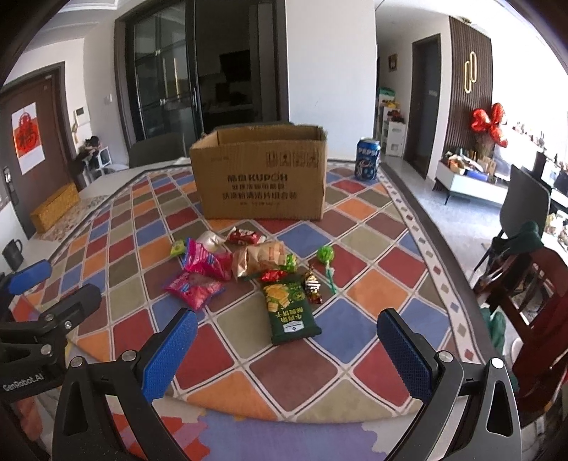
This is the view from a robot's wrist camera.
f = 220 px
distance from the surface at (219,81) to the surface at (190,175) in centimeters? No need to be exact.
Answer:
338 cm.
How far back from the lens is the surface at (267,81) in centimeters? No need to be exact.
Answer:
131 cm.
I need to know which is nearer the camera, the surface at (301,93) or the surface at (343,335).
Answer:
The surface at (343,335).
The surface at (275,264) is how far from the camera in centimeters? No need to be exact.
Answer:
27 cm.
